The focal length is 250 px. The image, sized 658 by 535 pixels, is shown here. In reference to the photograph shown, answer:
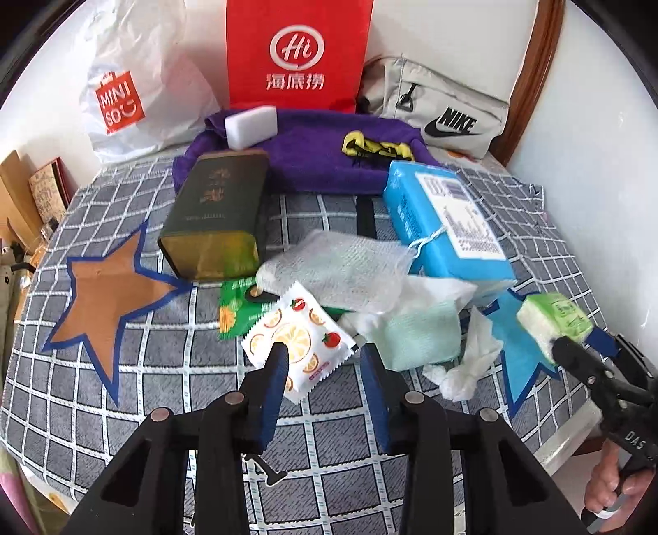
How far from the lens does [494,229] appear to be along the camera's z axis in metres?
0.29

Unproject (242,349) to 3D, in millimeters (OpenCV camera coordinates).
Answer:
(-62, 47, 177)

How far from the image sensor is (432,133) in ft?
1.30

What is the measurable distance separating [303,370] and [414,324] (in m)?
0.08

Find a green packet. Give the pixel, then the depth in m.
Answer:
(235, 309), 0.187 m

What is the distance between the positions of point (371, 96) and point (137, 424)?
0.56 meters

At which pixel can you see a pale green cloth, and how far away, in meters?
(420, 333), 0.164 meters

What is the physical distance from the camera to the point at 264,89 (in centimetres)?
32.0

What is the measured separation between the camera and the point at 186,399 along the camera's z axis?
149mm

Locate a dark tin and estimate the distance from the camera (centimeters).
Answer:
(214, 214), 16.6 centimeters

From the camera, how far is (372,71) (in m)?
0.35

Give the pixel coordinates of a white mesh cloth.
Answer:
(337, 268)

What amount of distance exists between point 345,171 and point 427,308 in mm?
177

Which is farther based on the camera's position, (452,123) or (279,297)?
(452,123)

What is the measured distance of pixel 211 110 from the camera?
0.33 metres

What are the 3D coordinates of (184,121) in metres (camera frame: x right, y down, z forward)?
(-0.224, -0.261, 0.292)

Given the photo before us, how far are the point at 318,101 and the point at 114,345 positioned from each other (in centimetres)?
45.1

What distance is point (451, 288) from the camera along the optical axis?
0.16m

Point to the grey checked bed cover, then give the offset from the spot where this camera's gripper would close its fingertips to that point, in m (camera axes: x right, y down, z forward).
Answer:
[165,395], offset (-0.118, 0.046, 0.016)

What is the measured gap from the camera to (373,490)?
0.430 ft

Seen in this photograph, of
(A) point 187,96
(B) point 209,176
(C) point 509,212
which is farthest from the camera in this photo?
(C) point 509,212

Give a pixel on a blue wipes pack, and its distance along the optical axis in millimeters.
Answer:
[444,222], 198 millimeters
